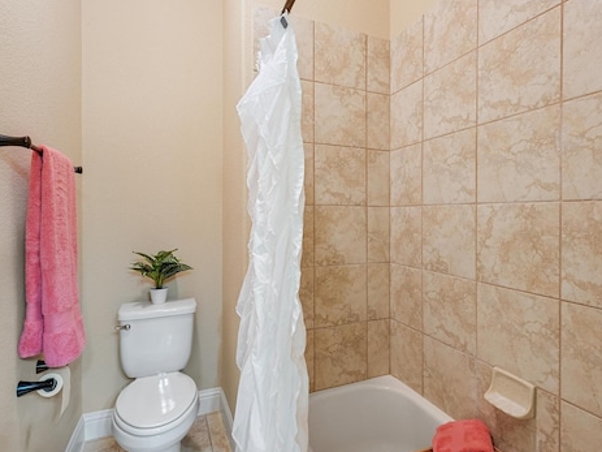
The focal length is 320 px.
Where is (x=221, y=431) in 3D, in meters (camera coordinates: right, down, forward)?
(-0.44, 1.15, 1.92)

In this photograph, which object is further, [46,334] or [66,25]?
[66,25]

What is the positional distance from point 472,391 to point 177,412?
3.97 ft

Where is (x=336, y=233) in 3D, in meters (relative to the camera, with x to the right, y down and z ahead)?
(0.18, 0.03, 1.60)

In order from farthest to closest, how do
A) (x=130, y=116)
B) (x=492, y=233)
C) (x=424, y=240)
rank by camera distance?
(x=130, y=116) > (x=424, y=240) > (x=492, y=233)

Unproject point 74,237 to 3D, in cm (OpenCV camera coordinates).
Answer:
(-94, 4, 140)

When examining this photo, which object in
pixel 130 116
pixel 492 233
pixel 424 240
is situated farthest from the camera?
pixel 130 116

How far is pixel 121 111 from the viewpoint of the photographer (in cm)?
185

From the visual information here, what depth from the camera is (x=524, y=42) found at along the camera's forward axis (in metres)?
1.00

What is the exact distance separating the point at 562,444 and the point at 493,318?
386mm

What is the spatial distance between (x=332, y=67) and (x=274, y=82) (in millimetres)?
686

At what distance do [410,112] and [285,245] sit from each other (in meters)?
1.00

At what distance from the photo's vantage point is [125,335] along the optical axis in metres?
1.77

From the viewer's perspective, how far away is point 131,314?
175cm

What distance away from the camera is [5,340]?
1.03 m

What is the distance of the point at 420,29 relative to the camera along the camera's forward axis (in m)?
1.44

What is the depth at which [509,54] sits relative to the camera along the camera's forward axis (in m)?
1.05

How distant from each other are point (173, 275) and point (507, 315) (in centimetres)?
170

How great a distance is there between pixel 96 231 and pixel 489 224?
1961mm

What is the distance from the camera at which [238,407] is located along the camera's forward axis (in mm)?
1124

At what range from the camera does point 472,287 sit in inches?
49.0
